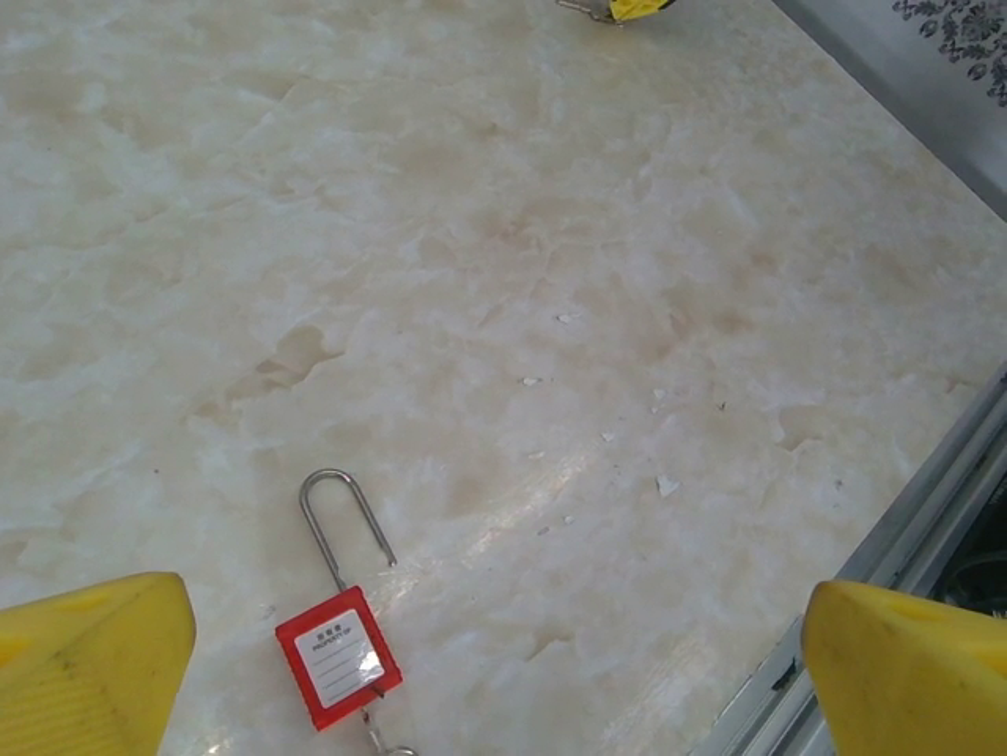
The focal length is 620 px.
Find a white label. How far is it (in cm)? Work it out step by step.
Position in the image: (337, 652)
Edges: (323, 625), (355, 690)
Span in the image = √((355 - 323)² + (690 - 625)²) = 72 px
Physical span ≈ 2.9 cm
Distance from the camera = focal length × physical span / span in the image = 620 × 2.9 / 72 = 25.0 cm
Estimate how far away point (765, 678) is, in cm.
31.8
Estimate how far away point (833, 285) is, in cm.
45.6
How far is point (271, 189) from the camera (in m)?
0.365
